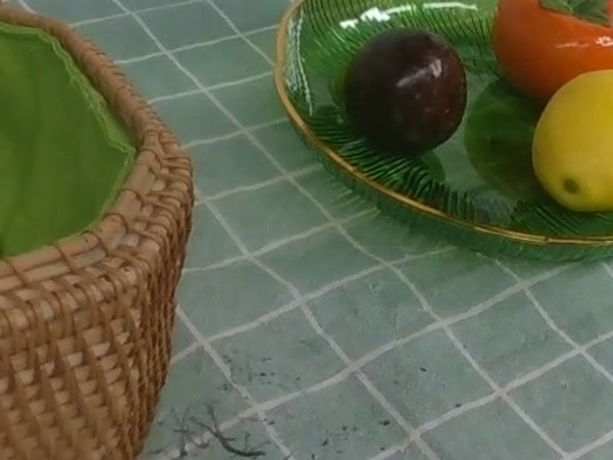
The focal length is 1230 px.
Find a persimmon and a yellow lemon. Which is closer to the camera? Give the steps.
Persimmon: at (564, 25), depth: about 66.0 cm
Yellow lemon: at (600, 144), depth: about 58.6 cm
Compare the depths: 58.6 < 66.0
Closer: yellow lemon
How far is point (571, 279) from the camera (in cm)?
57.0
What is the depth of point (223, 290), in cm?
52.5
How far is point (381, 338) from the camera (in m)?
0.517
